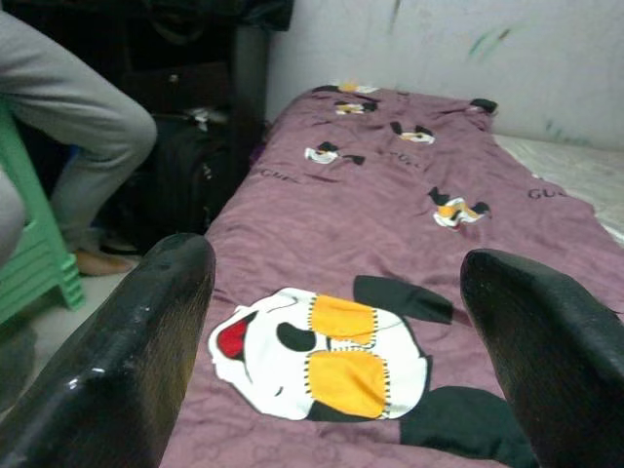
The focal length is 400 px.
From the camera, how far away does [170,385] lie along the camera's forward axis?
0.238 feet

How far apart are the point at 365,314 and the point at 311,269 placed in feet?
0.307

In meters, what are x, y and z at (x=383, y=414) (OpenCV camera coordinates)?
(0.052, 0.137, 0.296)

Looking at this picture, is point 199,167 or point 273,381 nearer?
point 273,381

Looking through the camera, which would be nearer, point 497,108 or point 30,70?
point 30,70

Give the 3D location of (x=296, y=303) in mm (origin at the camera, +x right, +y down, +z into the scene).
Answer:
(-17, 73, 402)

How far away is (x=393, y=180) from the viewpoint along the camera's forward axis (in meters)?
0.760

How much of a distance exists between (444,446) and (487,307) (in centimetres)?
22.9

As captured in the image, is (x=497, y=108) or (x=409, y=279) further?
(x=497, y=108)

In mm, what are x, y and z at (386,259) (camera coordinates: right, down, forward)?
(91, 36, 496)

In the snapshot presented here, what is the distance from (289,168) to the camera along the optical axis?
30.42 inches

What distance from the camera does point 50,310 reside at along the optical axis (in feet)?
3.013

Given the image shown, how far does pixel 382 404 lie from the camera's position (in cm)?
30.1

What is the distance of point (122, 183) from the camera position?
0.919 meters

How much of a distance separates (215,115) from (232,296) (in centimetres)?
79.2

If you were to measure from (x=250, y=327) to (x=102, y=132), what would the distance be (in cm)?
63.9

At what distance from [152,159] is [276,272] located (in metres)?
0.643

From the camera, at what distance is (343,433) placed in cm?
26.8

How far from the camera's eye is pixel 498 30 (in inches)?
49.02

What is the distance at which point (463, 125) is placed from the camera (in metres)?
1.208

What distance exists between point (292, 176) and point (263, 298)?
1.214ft

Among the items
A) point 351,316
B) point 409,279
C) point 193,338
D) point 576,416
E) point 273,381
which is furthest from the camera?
point 409,279

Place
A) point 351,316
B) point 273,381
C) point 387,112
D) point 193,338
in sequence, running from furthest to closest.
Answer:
point 387,112, point 351,316, point 273,381, point 193,338
